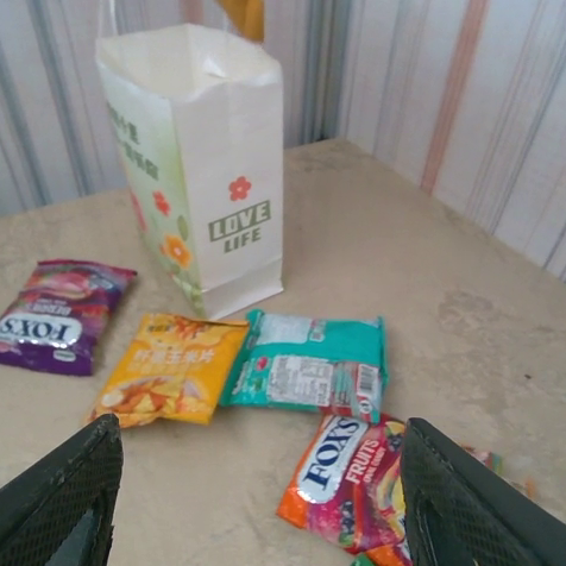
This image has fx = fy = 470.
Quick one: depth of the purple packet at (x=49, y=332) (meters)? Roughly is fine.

0.50 meters

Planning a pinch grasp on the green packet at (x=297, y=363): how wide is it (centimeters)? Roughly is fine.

15 centimeters

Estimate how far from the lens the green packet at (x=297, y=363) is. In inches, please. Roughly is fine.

18 inches

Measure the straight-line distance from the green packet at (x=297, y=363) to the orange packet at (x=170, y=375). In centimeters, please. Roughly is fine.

12 centimeters

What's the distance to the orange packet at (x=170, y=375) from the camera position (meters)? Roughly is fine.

0.46 meters

